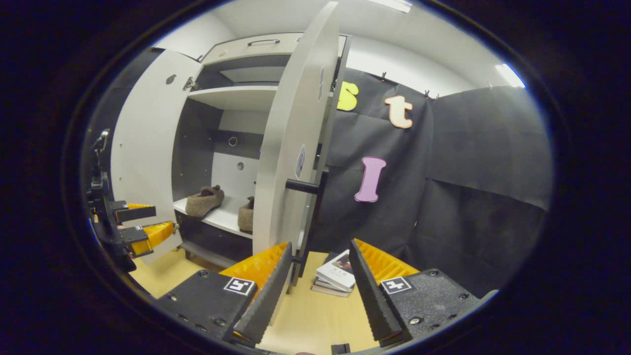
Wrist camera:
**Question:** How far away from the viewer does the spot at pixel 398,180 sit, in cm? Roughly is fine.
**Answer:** 78 cm

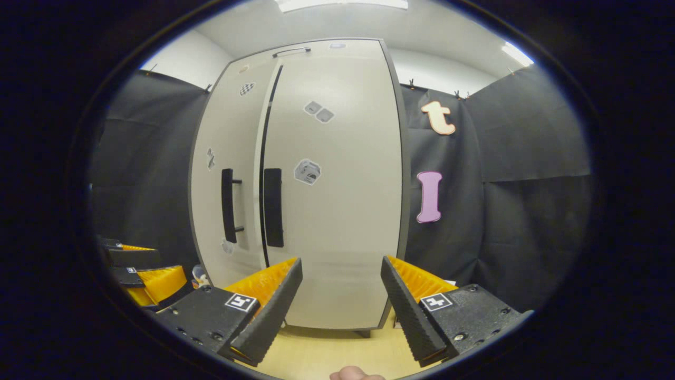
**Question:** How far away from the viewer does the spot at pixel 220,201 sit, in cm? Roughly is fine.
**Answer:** 24 cm

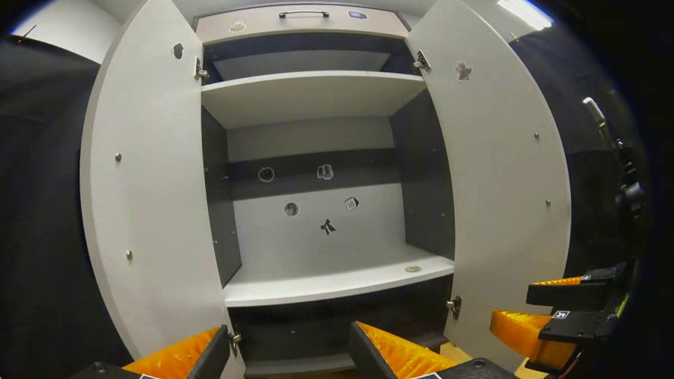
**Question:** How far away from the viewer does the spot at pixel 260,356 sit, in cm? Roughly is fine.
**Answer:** 39 cm

